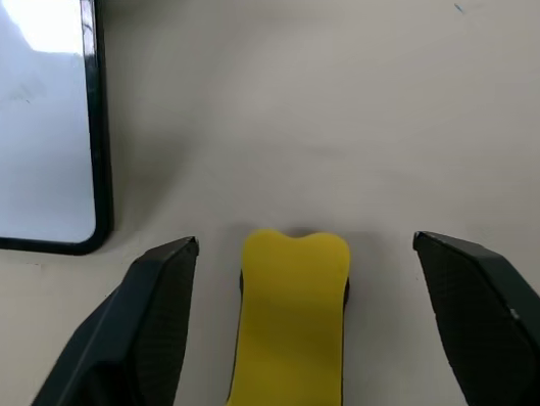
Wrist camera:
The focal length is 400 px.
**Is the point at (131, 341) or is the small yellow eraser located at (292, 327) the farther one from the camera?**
I'd go with the small yellow eraser located at (292, 327).

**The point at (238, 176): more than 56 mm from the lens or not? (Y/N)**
Y

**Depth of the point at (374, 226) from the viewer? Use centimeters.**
The camera is 12.8 cm from the point at (374, 226).

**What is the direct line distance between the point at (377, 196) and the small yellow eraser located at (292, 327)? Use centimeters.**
Approximately 5.2 cm.

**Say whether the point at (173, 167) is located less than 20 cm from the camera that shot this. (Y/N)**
Y

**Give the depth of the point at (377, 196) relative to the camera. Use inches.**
It's 5.1 in away.

